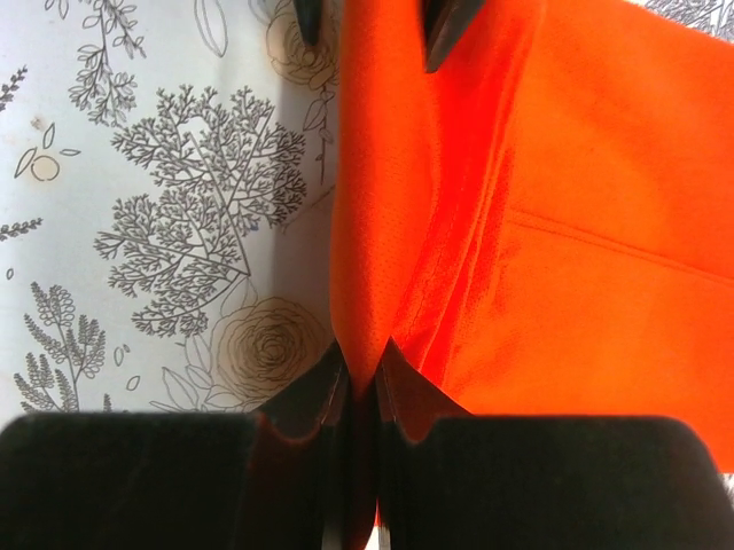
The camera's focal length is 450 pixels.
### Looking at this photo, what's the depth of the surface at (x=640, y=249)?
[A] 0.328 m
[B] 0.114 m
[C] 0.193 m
C

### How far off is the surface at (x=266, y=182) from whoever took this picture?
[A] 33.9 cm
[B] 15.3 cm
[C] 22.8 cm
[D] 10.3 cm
B

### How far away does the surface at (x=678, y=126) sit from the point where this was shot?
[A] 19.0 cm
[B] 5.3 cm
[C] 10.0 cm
A

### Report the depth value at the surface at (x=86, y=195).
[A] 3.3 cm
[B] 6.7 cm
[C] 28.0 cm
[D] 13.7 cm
D

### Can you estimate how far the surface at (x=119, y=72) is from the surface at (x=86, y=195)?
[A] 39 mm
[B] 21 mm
A

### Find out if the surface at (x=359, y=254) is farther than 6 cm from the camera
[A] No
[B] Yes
B

